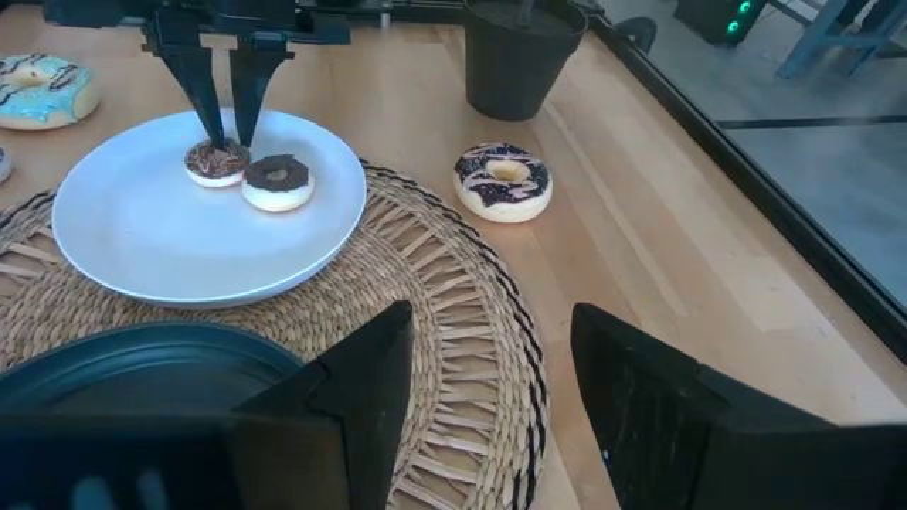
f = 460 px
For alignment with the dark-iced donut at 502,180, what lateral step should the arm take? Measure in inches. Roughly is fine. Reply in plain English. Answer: To line the gripper up with the dark-iced donut at 502,180, it needs to move 1 in right.
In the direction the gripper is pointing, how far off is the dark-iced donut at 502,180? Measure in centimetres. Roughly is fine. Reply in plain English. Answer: The forward offset of the dark-iced donut at 502,180 from the gripper's fingertips along the gripper's axis is 28 cm.
